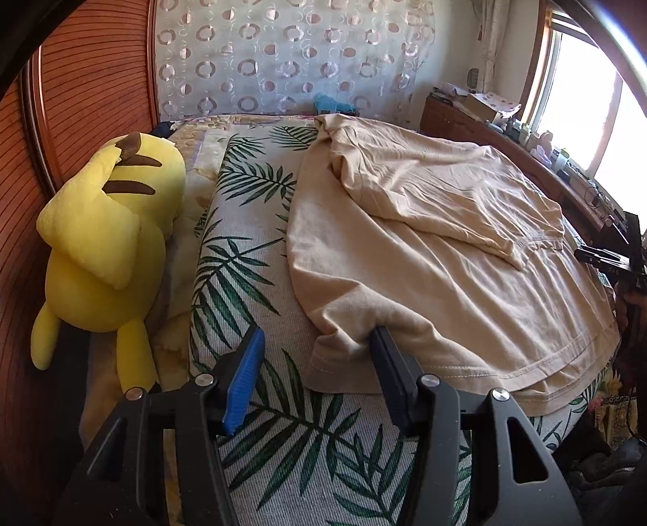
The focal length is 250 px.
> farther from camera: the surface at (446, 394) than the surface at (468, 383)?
No
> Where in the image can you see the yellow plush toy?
(105, 251)
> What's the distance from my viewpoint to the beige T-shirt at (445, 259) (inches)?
7.0 inches
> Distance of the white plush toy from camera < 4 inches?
I can't find the white plush toy in this picture.
